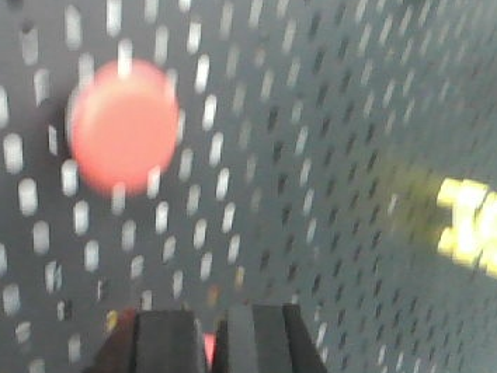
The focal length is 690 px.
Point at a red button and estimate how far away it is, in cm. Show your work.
Pixel: (122, 125)
Edges: (123, 76), (123, 188)
Size in the image = 188 - 76 = 112 px
True size ≈ 3.6 cm
Depth = focal length * true size / size in the image = 690 * 3.6 / 112 = 22.2 cm
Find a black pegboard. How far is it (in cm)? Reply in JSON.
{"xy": [341, 86], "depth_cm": 32.3}
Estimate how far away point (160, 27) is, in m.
0.245
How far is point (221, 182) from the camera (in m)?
0.284
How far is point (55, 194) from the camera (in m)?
0.234
